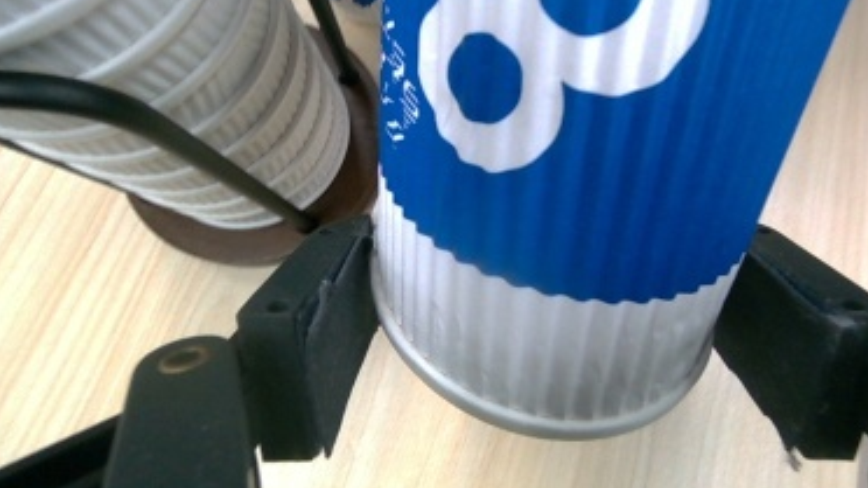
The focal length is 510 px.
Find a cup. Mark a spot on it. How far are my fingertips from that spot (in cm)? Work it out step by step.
Where the fingertips would meet: at (534, 248), depth ≈ 11.4 cm
Cup: at (605, 59), depth ≈ 4.7 cm
Ahead = object depth − fingertip depth = 4.7 − 11.4 = -6.7 cm
Right of the fingertips ≈ 0.1 cm
Down from the fingertips ≈ -2.2 cm
Total distance = √(ahead² + right² + down²) = √((-6.7)² + 0.1² + (-2.2)²) = 7.1 cm
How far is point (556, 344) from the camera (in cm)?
6.4
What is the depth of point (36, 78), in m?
0.086
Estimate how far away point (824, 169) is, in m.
0.226
